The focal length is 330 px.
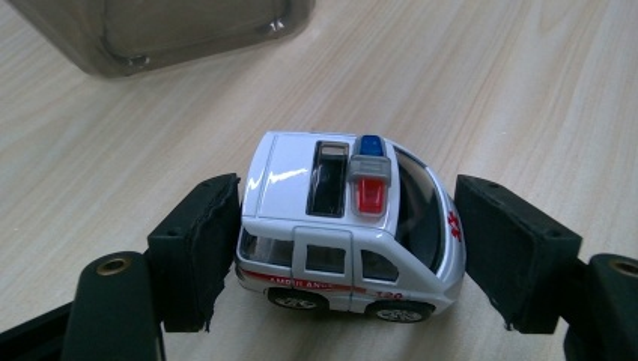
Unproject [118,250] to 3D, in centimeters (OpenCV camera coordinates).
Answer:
(-7.7, 2.7, 12.5)

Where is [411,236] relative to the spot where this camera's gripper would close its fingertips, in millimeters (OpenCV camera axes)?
(14, 7, -32)

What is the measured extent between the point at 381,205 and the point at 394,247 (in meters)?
0.010

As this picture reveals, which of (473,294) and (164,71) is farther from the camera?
(164,71)

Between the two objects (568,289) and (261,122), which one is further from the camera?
(261,122)

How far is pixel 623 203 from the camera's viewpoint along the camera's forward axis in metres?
0.123

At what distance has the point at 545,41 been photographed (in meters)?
0.165

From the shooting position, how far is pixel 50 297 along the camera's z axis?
118 mm

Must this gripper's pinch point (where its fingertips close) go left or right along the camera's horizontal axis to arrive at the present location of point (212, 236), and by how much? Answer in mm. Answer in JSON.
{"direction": "left", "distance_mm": 34}

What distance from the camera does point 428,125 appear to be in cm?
14.5

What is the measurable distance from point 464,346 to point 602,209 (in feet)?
0.250

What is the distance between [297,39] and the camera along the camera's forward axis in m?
0.174

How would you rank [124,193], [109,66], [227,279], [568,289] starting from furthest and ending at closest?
[109,66] > [124,193] > [227,279] > [568,289]

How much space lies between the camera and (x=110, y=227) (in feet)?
0.425

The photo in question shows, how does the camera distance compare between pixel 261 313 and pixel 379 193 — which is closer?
pixel 379 193

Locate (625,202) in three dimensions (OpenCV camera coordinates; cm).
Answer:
(11.7, 0.8, 12.3)

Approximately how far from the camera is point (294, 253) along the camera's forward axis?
0.255ft

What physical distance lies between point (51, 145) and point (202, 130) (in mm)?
70

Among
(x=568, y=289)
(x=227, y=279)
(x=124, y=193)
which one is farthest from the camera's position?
(x=124, y=193)

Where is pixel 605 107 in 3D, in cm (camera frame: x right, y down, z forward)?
(12.8, -3.3, 14.5)

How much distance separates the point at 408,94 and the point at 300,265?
0.107 metres

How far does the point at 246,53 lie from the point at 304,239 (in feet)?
0.425

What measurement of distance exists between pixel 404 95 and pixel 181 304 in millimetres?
128

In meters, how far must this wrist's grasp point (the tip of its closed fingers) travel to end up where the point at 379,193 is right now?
0.038

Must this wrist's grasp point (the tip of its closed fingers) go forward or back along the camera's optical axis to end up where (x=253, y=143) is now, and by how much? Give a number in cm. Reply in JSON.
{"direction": "forward", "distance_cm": 3.1}

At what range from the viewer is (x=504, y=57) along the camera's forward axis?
16.2 cm

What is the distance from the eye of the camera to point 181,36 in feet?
0.567
